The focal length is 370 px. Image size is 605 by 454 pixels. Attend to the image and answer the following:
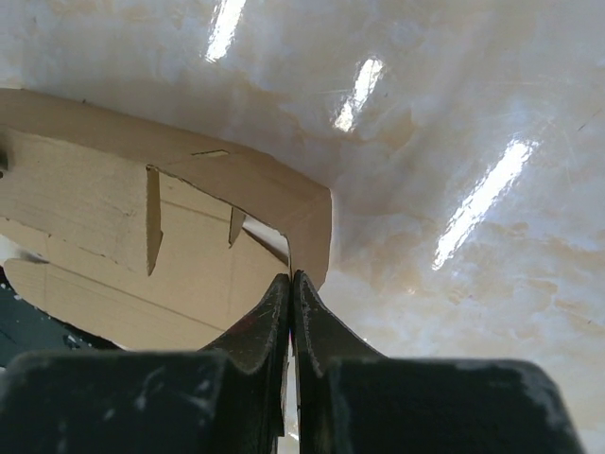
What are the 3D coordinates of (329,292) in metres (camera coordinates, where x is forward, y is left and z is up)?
(0.237, -0.017, -0.040)

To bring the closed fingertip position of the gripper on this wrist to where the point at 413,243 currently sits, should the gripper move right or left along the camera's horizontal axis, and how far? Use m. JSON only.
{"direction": "right", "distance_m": 0.066}

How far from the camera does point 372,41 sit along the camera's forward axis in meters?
0.175

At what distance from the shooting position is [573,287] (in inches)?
7.41

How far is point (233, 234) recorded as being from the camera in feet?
0.794

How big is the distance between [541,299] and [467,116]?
10.5 centimetres

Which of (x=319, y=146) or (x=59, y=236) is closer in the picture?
(x=59, y=236)

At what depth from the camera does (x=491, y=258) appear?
19.6 cm

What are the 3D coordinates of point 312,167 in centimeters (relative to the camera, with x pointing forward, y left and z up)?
(20.9, -0.6, 3.5)

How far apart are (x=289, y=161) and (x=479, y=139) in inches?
3.89

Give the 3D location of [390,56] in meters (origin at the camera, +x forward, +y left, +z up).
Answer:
(0.175, -0.042, 0.083)

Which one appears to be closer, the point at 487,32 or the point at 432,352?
the point at 487,32

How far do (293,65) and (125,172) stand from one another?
102mm

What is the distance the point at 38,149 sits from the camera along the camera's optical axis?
15.1 cm

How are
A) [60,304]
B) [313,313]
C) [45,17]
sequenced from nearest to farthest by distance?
[313,313] < [45,17] < [60,304]

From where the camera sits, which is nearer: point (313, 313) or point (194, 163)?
point (313, 313)

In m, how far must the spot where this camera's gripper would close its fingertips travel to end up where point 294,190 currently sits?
0.051

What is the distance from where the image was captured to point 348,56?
0.594 ft

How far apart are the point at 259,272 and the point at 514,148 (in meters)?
0.162

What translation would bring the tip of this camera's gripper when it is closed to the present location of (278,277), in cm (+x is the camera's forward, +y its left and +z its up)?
(-1.3, 0.5, 0.3)

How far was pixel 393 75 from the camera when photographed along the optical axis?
0.583 ft

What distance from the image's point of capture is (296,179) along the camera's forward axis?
0.199 meters

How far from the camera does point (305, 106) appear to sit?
197 mm

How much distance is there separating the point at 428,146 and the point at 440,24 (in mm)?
54

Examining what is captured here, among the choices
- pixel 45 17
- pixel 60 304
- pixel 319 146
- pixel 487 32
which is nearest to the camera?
pixel 487 32

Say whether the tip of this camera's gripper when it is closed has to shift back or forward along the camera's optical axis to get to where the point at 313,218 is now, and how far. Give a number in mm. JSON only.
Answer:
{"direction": "forward", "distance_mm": 28}

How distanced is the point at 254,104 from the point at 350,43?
0.060m
